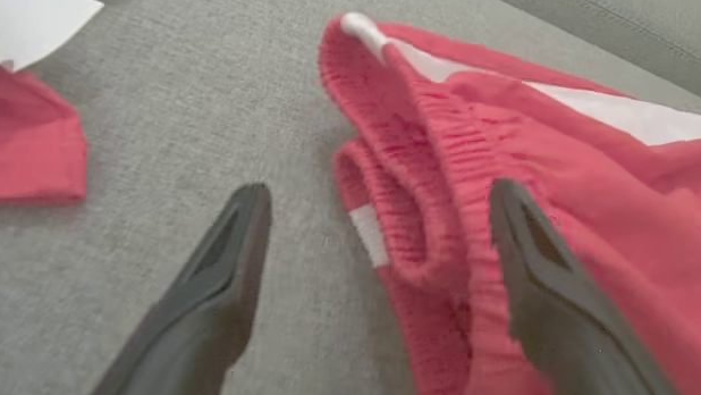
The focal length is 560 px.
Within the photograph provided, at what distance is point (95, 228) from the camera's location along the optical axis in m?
0.14

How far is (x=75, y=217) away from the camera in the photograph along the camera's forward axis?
0.14 meters

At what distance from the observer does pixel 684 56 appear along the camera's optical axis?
515 mm

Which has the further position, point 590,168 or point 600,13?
point 600,13

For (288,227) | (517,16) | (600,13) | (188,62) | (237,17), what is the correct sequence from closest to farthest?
(288,227) → (188,62) → (237,17) → (517,16) → (600,13)

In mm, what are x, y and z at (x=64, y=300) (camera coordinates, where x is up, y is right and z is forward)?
(-23, -64, 130)

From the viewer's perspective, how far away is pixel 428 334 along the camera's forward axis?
0.484ft

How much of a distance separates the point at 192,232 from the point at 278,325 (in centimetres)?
3.3

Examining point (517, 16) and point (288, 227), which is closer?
point (288, 227)

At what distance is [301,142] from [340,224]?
3.2 centimetres

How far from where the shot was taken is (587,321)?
0.244 ft

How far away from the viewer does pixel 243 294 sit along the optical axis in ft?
0.29

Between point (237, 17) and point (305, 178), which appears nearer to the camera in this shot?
point (305, 178)

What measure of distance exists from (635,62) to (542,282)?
517mm

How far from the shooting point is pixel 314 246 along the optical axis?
16.1 centimetres

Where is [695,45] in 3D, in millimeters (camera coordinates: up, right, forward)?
(149, 341, 518)

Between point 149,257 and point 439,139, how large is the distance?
77 millimetres

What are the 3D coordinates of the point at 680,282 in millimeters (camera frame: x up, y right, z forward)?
(-23, 87, 145)

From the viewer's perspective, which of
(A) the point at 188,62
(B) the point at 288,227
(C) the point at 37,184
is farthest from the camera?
(A) the point at 188,62

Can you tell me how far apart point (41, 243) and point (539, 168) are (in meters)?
0.12

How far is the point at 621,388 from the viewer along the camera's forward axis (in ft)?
0.21

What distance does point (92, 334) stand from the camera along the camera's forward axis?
12.8 centimetres

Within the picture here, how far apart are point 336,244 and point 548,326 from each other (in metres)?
0.09
